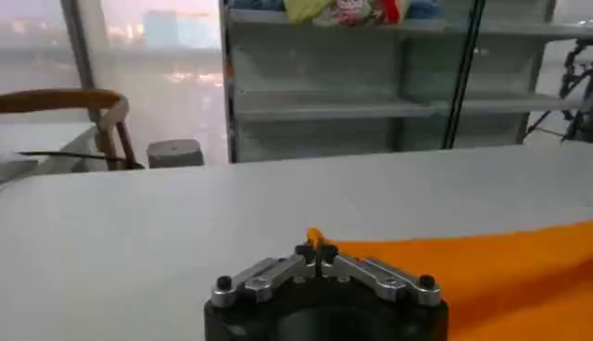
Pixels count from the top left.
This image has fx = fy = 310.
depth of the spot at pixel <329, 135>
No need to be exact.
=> 169 centimeters.
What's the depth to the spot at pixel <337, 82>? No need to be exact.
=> 162 centimeters.
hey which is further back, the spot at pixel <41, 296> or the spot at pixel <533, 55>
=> The spot at pixel <533, 55>.
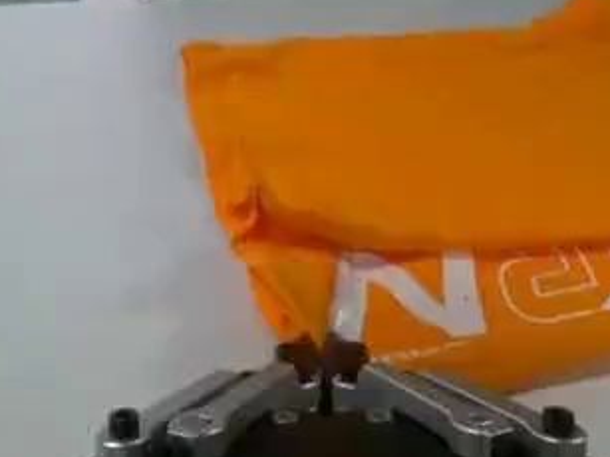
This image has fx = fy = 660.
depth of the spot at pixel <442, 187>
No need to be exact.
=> 32 centimeters.
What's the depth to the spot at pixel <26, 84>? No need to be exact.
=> 41 centimeters.
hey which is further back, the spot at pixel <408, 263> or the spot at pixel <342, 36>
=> The spot at pixel <342, 36>.
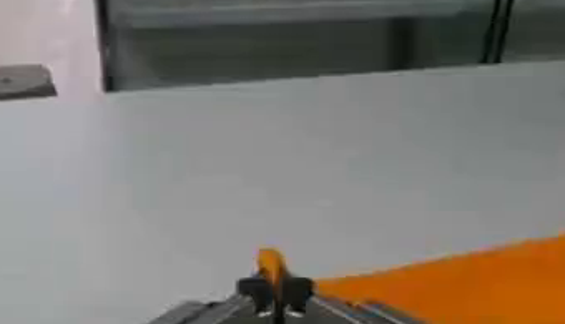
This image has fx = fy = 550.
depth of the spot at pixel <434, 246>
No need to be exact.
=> 35 centimeters.
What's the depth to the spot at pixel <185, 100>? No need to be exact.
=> 55 centimeters.
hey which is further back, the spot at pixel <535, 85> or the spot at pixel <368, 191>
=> The spot at pixel <535, 85>.
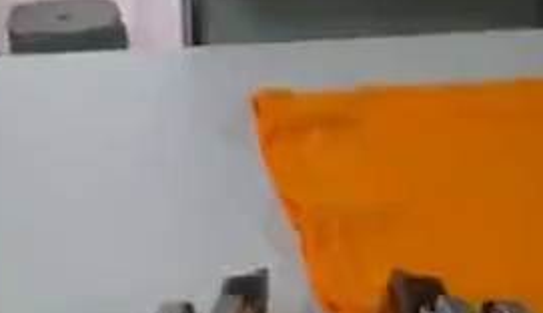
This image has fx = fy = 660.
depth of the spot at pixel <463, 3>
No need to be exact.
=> 163 centimeters.
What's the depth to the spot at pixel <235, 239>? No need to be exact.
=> 31 centimeters.
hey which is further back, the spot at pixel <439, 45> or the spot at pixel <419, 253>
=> The spot at pixel <439, 45>.
